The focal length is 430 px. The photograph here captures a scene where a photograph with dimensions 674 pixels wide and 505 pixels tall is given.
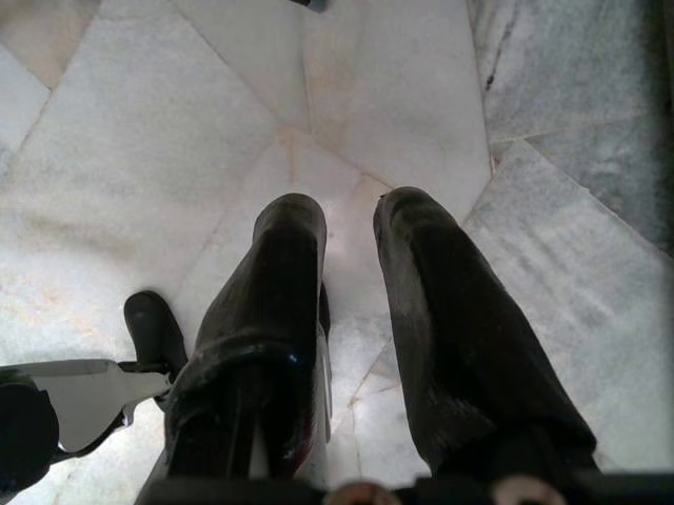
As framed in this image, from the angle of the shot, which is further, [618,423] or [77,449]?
[618,423]

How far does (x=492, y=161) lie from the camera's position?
64.7 centimetres

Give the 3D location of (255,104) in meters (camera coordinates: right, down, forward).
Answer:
(-0.116, -0.222, 0.654)

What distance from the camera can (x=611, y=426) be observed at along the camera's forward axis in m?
0.67

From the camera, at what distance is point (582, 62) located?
0.64 meters

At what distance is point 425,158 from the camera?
651 mm

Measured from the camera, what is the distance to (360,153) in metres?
0.65

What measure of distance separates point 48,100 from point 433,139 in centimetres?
59.8

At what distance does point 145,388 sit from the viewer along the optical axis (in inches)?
21.10

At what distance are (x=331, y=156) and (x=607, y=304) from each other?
480 millimetres

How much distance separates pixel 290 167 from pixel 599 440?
64.4 centimetres

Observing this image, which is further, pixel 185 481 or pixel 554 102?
pixel 554 102

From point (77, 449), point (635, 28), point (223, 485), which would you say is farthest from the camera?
point (635, 28)

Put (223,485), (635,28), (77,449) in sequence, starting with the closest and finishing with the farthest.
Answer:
(223,485)
(77,449)
(635,28)

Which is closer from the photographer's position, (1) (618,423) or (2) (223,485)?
(2) (223,485)

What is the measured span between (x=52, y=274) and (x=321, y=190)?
0.45m

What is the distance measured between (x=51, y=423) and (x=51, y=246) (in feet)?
1.38

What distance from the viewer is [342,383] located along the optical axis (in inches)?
26.57

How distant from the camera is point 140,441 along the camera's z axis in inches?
27.94

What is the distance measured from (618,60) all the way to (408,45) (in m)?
0.31

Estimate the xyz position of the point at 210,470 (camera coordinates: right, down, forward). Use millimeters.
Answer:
(-21, 38, 74)

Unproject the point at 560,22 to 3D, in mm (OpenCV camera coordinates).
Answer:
(341, -340, 635)

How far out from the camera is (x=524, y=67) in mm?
638
